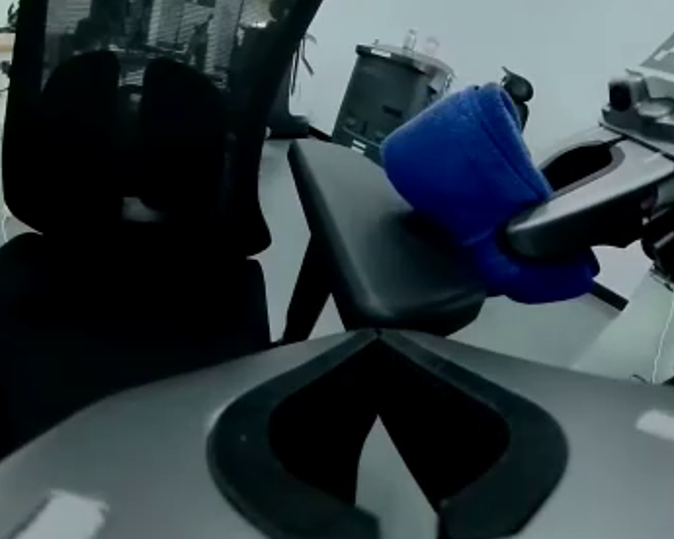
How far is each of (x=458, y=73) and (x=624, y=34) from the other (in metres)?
1.218

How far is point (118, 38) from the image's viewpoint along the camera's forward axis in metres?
0.293

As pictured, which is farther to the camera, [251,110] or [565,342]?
[565,342]

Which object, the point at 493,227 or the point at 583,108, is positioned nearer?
the point at 493,227

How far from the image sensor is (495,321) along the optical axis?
1.519 m

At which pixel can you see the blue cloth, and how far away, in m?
[467, 174], 0.130 m

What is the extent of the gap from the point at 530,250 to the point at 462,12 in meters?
2.471

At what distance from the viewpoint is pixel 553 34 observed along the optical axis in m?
1.195

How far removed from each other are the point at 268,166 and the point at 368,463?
2.112 m

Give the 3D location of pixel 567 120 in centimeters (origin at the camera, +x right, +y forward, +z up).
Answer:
(151.2, 139.9, 90.6)

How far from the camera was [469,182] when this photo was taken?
13.3cm

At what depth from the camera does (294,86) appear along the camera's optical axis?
2.605m

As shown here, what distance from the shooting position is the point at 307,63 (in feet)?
8.468

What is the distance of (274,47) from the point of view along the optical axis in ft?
1.144

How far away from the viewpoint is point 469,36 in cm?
157.0

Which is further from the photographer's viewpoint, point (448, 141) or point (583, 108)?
point (583, 108)

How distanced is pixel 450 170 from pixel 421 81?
1.584 meters

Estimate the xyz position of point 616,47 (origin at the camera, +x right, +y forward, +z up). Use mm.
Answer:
(1728, 978, 1263)
